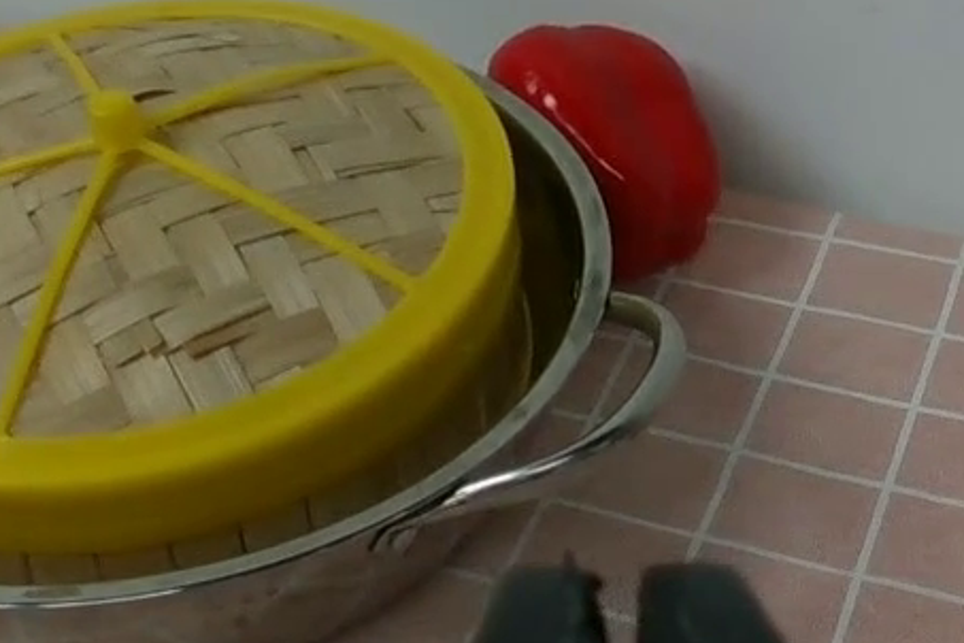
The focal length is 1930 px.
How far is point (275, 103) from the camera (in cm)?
58.4
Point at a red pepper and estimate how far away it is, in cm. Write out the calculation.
Position in the image: (596, 79)
Opposite edges: (557, 26), (698, 249)
Apparent size = sqrt((698 - 557)^2 + (249 - 26)^2) = 264 px
Physical size ≈ 9.3 cm
Distance = focal length * physical size / apparent size = 1930 * 9.3 / 264 = 68.0 cm
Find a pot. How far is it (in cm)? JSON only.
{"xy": [58, 637], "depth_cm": 48.6}
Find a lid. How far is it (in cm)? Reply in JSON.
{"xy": [124, 275], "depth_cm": 52.5}
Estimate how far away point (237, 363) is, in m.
0.507
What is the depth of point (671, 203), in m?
0.665
